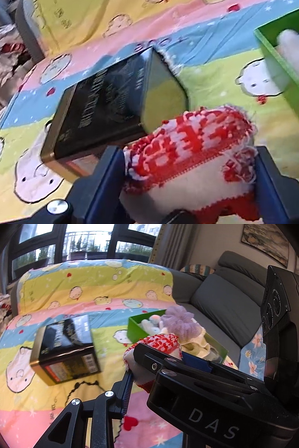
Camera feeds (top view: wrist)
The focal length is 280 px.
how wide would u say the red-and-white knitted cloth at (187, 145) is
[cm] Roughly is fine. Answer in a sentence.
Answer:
A grasp on the red-and-white knitted cloth at (187, 145) requires a jaw opening of about 5 cm.
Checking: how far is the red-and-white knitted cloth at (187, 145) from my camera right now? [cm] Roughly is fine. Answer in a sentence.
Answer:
The distance from the camera to the red-and-white knitted cloth at (187, 145) comes out to 10 cm.
